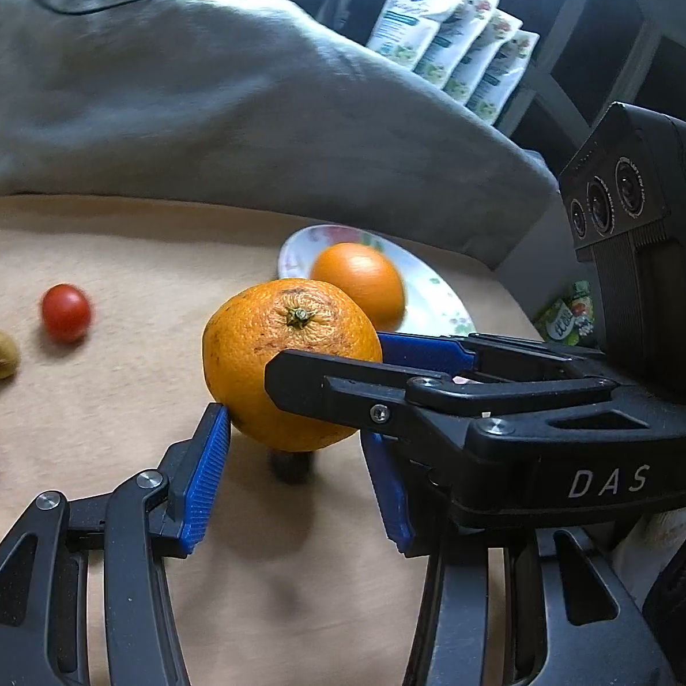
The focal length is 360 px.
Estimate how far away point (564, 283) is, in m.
0.637
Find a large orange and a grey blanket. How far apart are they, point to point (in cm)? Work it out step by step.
Large orange: pixel (355, 268), depth ≈ 22.4 cm
Grey blanket: pixel (221, 96), depth ≈ 21.1 cm
Gap across the image ≈ 15.5 cm
Depth gap = 22.4 - 21.1 = 1.3 cm
Total distance = sqrt(gap across the image^2 + depth gap^2) = sqrt(15.5^2 + 1.3^2) = 15.6 cm
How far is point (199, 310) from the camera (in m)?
0.227
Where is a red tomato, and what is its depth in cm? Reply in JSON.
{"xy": [64, 307], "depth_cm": 16.1}
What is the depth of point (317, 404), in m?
0.098
